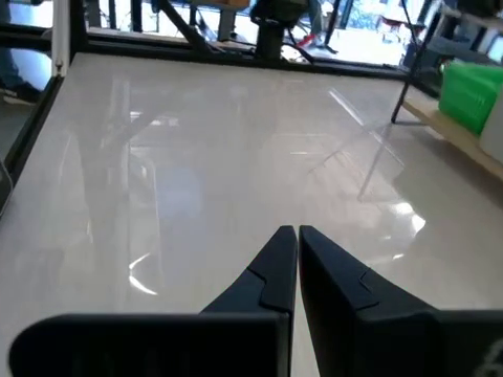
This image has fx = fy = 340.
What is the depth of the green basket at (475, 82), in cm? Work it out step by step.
True size ≈ 8.6 cm
Edge pixels: (454, 119), (481, 66)
Size in the image = √((481 − 454)² + (119 − 66)²) = 59 px
Distance = focal length × true size / size in the image = 340 × 8.6 / 59 = 49.6 cm
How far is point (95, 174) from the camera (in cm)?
34.1
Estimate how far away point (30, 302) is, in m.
0.22
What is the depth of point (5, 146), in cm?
35.3
